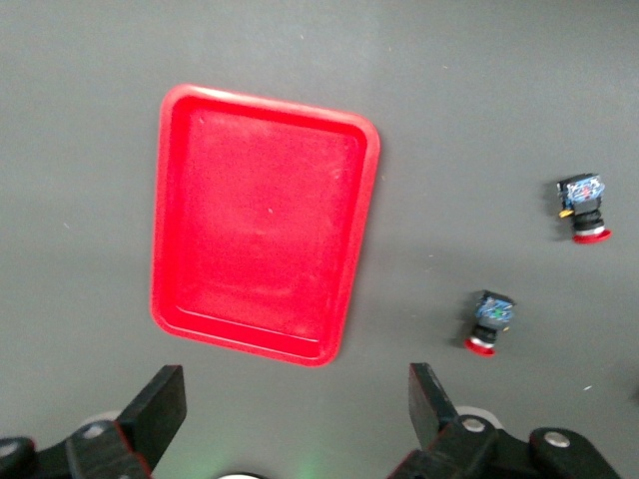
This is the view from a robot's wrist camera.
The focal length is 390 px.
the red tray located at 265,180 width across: 26.4cm
